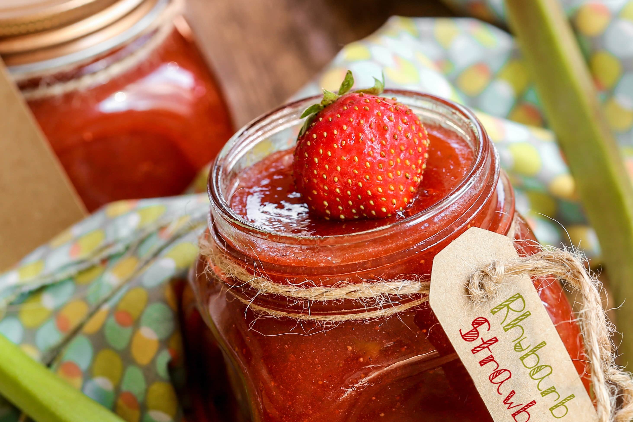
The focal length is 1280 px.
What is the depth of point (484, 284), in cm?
27.7
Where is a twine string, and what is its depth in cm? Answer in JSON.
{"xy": [481, 292], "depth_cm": 27.7}
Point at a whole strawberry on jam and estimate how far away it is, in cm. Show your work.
Position in the image: (360, 154)
Endpoints: (330, 217), (382, 83)
Size in the image = sqrt((382 - 330)^2 + (217 - 83)^2) = 144 px
Actual size ≈ 3.1 cm
Depth = focal length * actual size / size in the image = 1280 * 3.1 / 144 = 27.6 cm
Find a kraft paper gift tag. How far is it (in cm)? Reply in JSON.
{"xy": [513, 359], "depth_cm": 28.3}
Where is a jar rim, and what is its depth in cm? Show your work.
Position in the image: (347, 239)
Endpoints: (207, 186), (496, 158)
Size in the image = sqrt((496 - 207)^2 + (186 - 158)^2) = 290 px
Actual size ≈ 6.6 cm
Depth = focal length * actual size / size in the image = 1280 * 6.6 / 290 = 29.1 cm
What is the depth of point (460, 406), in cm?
29.4
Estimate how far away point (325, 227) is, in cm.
28.4
